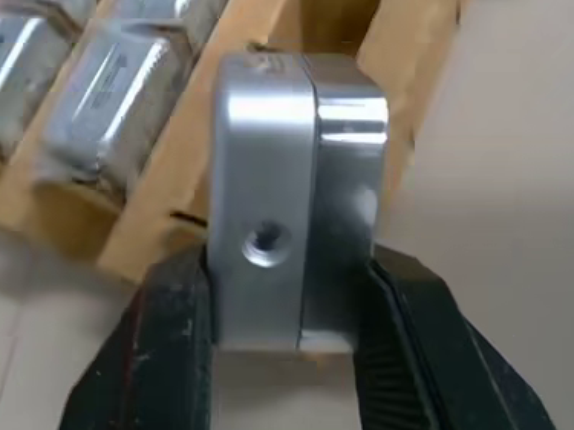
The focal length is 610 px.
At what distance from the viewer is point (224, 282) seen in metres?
0.087

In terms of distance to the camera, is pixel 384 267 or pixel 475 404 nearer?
pixel 475 404

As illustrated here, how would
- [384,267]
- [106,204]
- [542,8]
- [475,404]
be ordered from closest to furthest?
[475,404]
[384,267]
[106,204]
[542,8]

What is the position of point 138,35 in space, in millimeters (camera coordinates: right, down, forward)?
(-40, -49, 159)

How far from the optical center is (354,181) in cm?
8.4

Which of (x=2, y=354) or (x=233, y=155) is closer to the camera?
(x=233, y=155)

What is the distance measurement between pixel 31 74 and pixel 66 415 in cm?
13.4

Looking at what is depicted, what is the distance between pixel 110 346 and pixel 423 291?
0.041m

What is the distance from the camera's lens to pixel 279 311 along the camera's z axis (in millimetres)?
89

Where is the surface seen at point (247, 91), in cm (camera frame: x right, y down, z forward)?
(-0.5, -1.7, 8.2)

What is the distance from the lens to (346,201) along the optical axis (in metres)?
0.085

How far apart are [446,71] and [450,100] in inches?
0.42

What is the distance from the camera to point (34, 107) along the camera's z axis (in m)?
0.171

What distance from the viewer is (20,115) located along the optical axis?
0.169 m

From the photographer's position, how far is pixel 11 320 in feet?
0.587

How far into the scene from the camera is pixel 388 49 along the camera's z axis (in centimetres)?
15.9

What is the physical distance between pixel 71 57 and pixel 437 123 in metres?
0.112

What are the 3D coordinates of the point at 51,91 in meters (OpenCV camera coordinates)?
(-0.068, -0.036, 0.168)

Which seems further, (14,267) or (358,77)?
(14,267)

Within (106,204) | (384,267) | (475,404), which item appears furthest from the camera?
(106,204)

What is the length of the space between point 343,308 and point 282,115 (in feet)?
0.098

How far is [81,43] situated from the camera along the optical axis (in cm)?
17.3

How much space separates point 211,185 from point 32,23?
0.121 m
